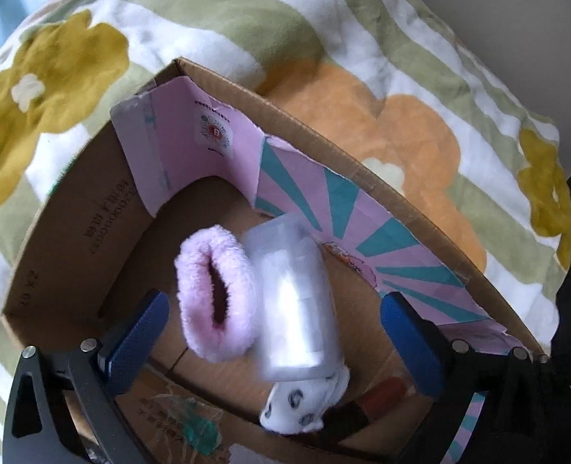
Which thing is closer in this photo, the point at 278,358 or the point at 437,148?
the point at 278,358

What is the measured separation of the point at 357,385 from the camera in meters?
0.186

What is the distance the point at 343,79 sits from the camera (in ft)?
0.711

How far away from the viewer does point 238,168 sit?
0.162 metres

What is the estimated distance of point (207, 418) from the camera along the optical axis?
125 mm

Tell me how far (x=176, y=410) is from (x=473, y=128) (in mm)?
414

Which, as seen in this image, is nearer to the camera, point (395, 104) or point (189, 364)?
point (189, 364)

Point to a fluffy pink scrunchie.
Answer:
(216,294)

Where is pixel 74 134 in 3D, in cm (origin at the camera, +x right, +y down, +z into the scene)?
(-16.3, -7.6, 13.4)

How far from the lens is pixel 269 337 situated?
14.0 cm

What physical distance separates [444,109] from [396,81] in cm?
7.2

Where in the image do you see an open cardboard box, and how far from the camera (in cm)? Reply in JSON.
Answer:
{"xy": [71, 232], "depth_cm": 10.9}

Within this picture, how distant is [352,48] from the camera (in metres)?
0.212

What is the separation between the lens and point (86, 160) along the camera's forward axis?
3.92 inches

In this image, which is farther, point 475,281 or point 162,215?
point 162,215

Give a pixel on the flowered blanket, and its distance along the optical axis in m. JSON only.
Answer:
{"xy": [419, 134], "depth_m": 0.233}

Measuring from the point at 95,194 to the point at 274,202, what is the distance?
0.117 metres

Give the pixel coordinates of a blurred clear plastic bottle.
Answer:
(294, 301)

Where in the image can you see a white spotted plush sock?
(300, 408)

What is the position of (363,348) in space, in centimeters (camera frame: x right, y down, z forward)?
(6.7, 9.9, 19.2)

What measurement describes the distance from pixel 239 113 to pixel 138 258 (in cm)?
13.7

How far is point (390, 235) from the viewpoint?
129 millimetres
